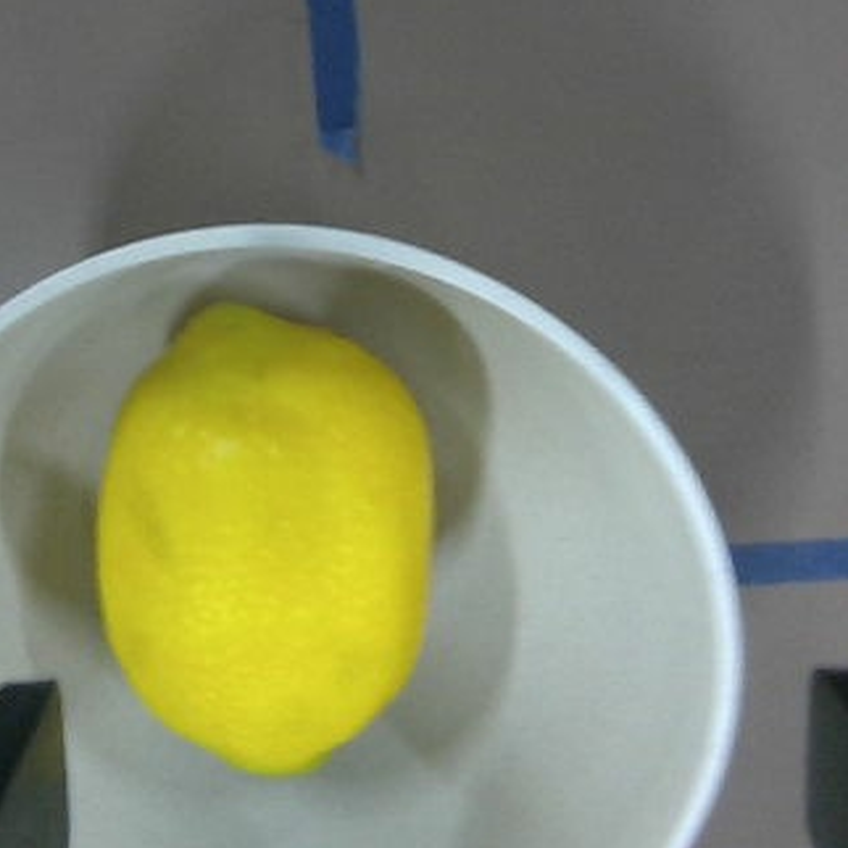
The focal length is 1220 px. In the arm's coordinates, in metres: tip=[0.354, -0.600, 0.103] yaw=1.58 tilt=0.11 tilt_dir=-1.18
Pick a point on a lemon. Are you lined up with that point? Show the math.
Lemon: at (267, 538)
Going straight down, the gripper lands at: (437, 523)
Error right in the picture ≈ -0.028 m
Error up in the picture ≈ 0.004 m
Picture right, in the arm's axes = (cos(yaw), sin(yaw)) = (cos(1.58), sin(1.58)) = (-0.009, 1.000)
Picture up, in the arm's axes = (-sin(yaw), cos(yaw)) = (-1.000, -0.009)
Move = error right · picture right + error up · picture up = -0.028 · (-0.009, 1.000) + 0.004 · (-1.000, -0.009) = (-0.004, -0.028) m
Goal = tip + move = (0.354, -0.600) + (-0.004, -0.028) = (0.350, -0.628) m
Length of the move = √((-0.004)² + (-0.028)²) = 0.028 m
Lined up (within 0.02 m)? 0.028 ≥ 0.02, so no
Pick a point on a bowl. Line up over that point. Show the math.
Bowl: at (599, 633)
Going straight down, the gripper lands at: (437, 523)
Error right in the picture ≈ 0.031 m
Error up in the picture ≈ -0.026 m
Picture right, in the arm's axes = (cos(yaw), sin(yaw)) = (cos(1.58), sin(1.58)) = (-0.009, 1.000)
Picture up, in the arm's axes = (-sin(yaw), cos(yaw)) = (-1.000, -0.009)
Move = error right · picture right + error up · picture up = 0.031 · (-0.009, 1.000) + (-0.026) · (-1.000, -0.009) = (0.026, 0.031) m
Goal = tip + move = (0.354, -0.600) + (0.026, 0.031) = (0.380, -0.569) m
Length of the move = √(0.026² + 0.031²) = 0.040 m
Already lined up (within 0.02 m)? 0.040 ≥ 0.02, so no
